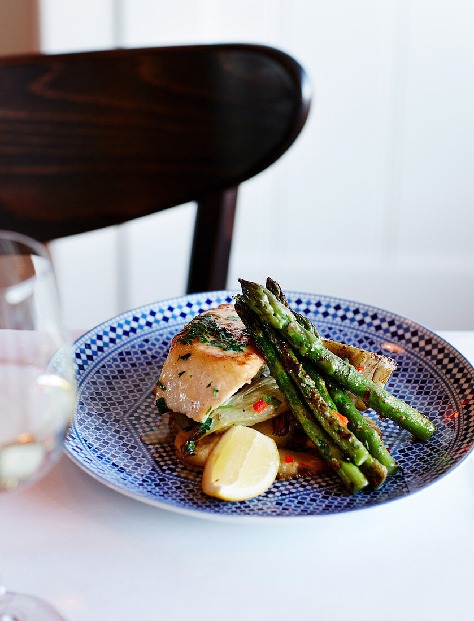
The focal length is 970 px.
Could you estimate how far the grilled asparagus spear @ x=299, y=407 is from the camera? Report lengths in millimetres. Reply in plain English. From the lens, the grilled asparagus spear @ x=299, y=407 is about 603 mm away.
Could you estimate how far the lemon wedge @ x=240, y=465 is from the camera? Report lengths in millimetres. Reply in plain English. From the lens, the lemon wedge @ x=240, y=465 is about 556 mm away.
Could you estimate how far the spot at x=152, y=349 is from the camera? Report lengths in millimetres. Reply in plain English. From the lens, the spot at x=152, y=349 is about 718 mm away.
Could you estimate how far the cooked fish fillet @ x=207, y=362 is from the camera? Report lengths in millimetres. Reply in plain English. From the lens, the cooked fish fillet @ x=207, y=362 is about 608 mm away.
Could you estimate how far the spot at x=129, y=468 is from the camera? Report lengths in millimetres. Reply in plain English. From the lens, the spot at x=129, y=468 is about 571 mm away.
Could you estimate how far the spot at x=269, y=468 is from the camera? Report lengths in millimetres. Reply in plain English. From the lens, the spot at x=269, y=468 is about 559 mm away.
